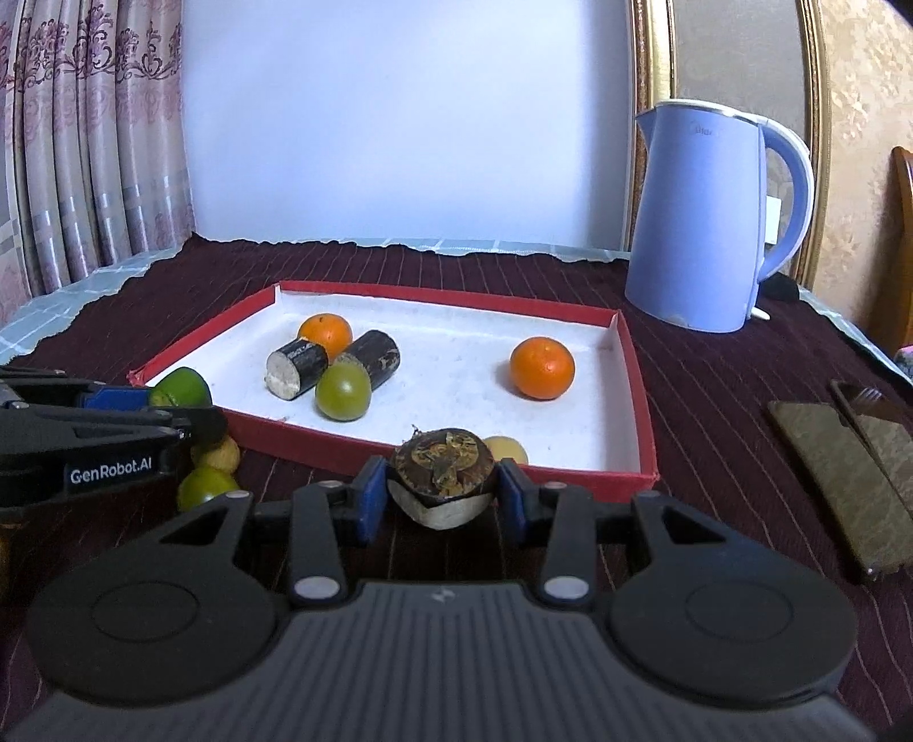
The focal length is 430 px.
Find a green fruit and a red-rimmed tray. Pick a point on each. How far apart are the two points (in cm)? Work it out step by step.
Green fruit: at (343, 387), depth: about 24.5 cm
Red-rimmed tray: at (591, 436), depth: about 23.9 cm
Offset across the image: about 14.9 cm
Depth offset = 24.5 - 23.9 = 0.6 cm
Distance = sqrt(offset across the image^2 + depth offset^2) = sqrt(14.9^2 + 0.6^2) = 14.9 cm
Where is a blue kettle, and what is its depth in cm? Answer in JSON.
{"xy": [699, 266], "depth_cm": 36.0}
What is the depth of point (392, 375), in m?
0.301
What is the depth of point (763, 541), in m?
0.156
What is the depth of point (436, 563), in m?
0.169
